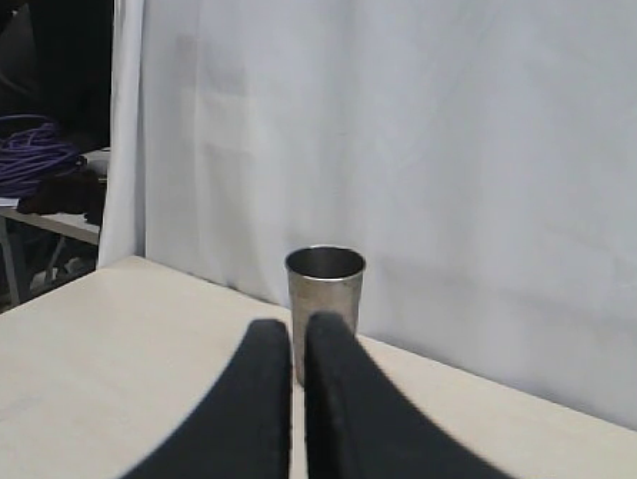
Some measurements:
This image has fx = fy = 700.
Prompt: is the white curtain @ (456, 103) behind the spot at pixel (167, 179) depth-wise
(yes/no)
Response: No

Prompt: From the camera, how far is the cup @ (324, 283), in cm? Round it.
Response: 72 centimeters

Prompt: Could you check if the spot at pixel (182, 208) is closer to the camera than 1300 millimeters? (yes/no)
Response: Yes

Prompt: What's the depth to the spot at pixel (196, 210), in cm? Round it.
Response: 98 centimeters

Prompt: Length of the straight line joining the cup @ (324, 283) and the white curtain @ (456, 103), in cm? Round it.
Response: 24 centimeters

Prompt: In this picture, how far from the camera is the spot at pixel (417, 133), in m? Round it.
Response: 0.78 meters

